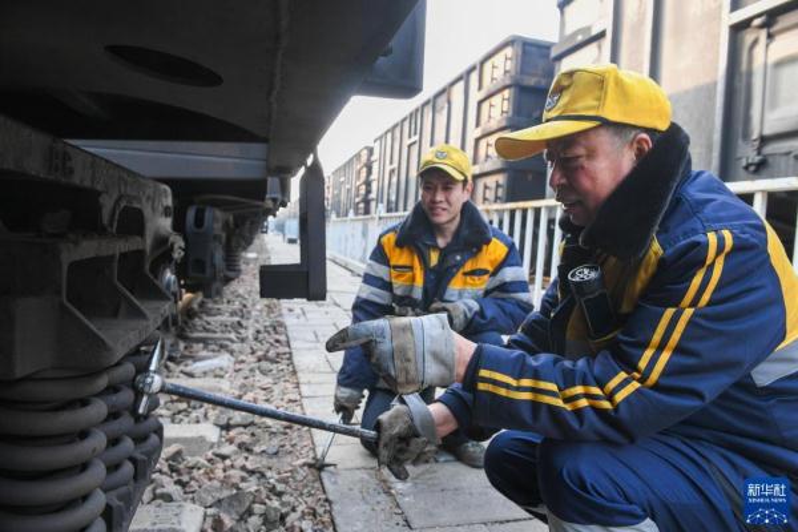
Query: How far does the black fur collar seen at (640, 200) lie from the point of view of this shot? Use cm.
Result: 155 cm.
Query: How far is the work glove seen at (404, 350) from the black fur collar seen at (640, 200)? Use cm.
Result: 45 cm.
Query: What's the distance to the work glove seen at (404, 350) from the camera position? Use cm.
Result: 159 cm.
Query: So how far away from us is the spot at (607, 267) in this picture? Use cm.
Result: 170 cm.
